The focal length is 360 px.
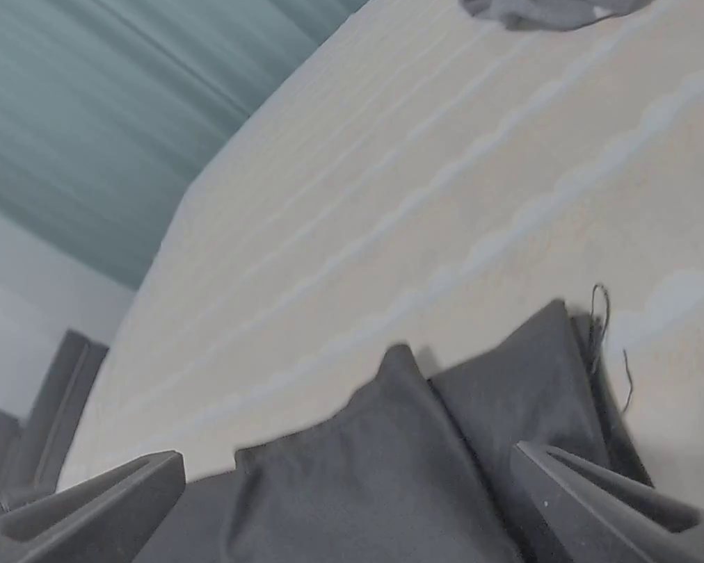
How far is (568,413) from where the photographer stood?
0.110 m

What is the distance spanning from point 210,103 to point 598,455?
66.50 inches

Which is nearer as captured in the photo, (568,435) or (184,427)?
(568,435)

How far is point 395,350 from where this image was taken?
17.8 centimetres

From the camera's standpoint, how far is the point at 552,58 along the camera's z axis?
8.45 inches

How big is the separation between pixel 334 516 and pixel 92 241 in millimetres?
2467

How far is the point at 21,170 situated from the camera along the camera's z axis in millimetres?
1496

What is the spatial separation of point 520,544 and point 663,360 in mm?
81

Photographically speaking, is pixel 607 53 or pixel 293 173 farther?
pixel 293 173

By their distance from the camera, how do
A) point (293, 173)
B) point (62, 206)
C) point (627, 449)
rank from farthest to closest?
point (62, 206) > point (293, 173) > point (627, 449)

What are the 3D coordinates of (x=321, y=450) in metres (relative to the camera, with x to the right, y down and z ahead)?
(-0.016, 0.092, 0.186)

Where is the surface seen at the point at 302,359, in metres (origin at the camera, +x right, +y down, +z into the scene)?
(-0.034, 0.055, 0.247)

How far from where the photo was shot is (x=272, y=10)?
3.698 feet

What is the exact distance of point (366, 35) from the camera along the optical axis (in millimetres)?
623

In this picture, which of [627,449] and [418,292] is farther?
[418,292]

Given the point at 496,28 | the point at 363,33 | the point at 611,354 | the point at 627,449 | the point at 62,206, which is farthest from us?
the point at 62,206

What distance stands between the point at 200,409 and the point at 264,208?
272mm

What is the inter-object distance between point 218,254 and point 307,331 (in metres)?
0.324

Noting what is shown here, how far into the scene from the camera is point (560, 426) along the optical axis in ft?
0.360

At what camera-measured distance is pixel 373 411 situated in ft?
0.575

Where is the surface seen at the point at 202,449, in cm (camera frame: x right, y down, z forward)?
(-12.8, 14.5, 27.9)

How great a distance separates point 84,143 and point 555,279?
6.777 ft

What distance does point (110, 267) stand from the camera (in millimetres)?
2153
